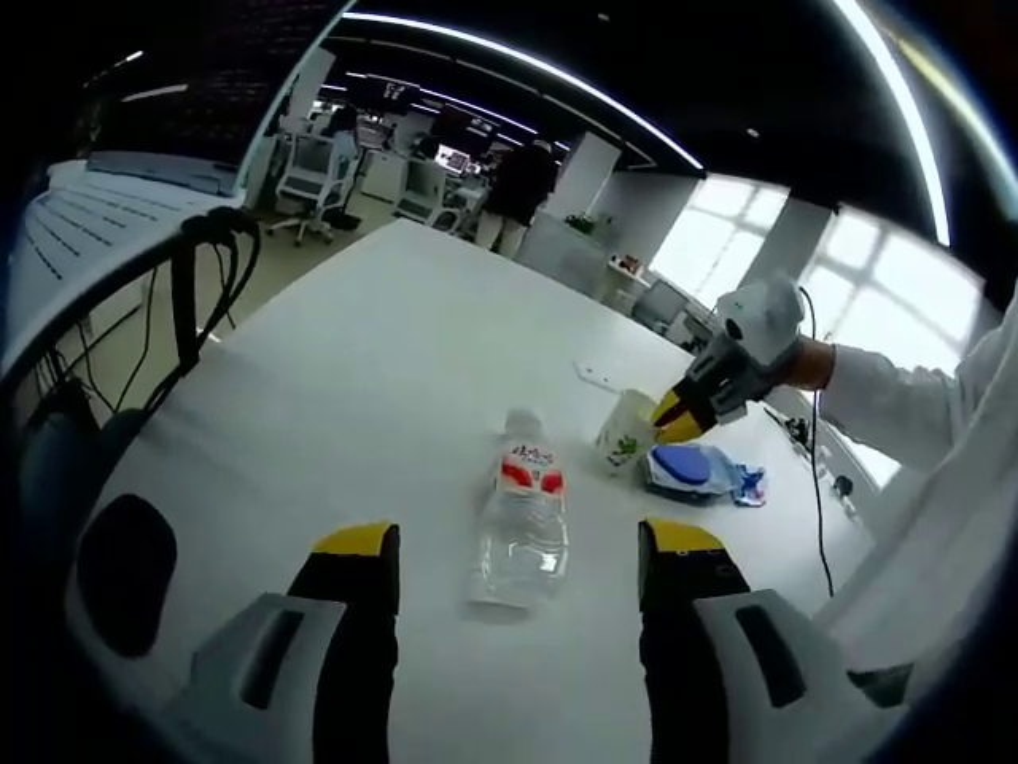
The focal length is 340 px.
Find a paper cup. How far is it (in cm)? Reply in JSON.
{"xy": [627, 433], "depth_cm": 33.2}
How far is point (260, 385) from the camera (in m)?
0.223
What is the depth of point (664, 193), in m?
4.438
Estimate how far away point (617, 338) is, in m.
0.853
